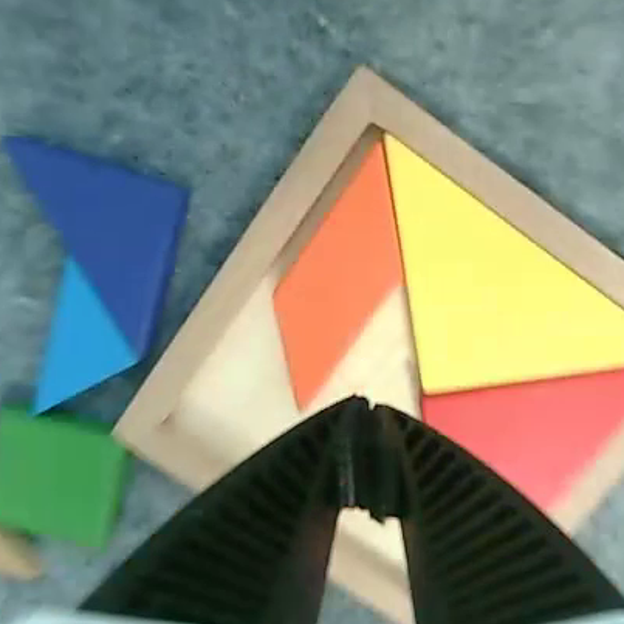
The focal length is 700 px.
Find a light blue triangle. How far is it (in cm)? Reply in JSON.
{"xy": [81, 335], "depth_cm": 18.9}
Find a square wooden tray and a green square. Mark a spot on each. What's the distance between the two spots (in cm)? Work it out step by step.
Square wooden tray: at (246, 243), depth ≈ 18.2 cm
Green square: at (54, 477), depth ≈ 19.8 cm
Gap in the image plane ≈ 8.7 cm
Depth gap = 19.8 − 18.2 = 1.6 cm
Total distance = √(gap in the image plane² + depth gap²) = √(8.7² + 1.6²) = 8.8 cm
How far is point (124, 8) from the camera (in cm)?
17.9
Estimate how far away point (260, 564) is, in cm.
8.7
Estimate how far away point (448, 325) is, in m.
0.183
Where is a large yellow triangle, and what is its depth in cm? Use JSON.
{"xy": [499, 294], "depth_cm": 18.1}
